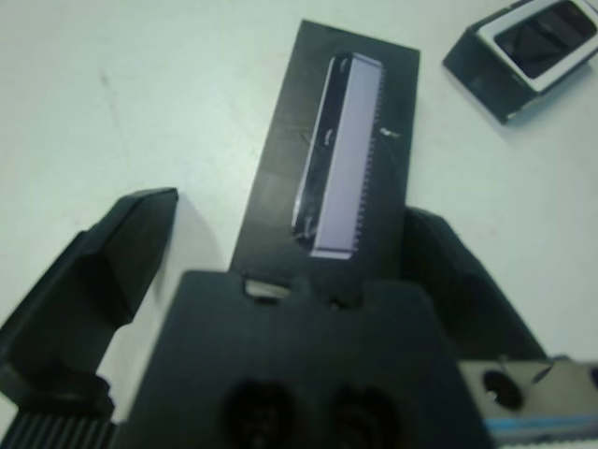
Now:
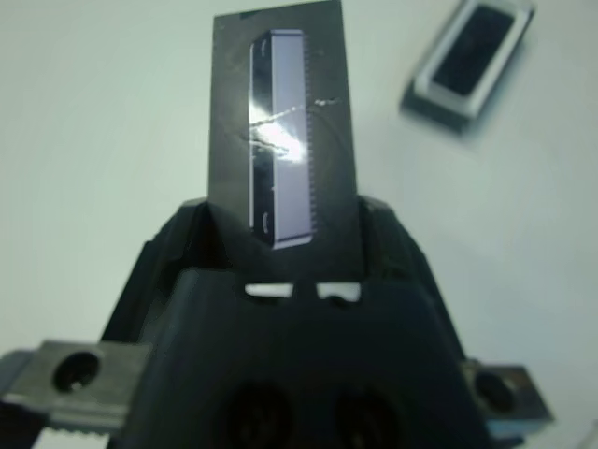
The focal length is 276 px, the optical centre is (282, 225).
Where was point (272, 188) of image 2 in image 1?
moved
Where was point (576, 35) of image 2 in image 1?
out of view
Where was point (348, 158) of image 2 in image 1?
moved
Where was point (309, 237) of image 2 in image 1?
moved
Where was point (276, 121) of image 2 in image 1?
moved
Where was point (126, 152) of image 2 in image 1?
out of view
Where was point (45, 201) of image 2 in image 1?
out of view
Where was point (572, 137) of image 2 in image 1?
out of view
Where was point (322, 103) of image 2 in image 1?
moved
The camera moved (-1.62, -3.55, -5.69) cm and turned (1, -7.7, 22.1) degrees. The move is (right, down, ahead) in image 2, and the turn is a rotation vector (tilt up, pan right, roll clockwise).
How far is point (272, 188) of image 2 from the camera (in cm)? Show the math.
Same point in image 1: it moved, so can't triangulate
Depth by eye ≈ 10.0 cm
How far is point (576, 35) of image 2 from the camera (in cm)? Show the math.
Same point in image 1: out of view, so can't triangulate
Depth by eye ≈ 19.3 cm
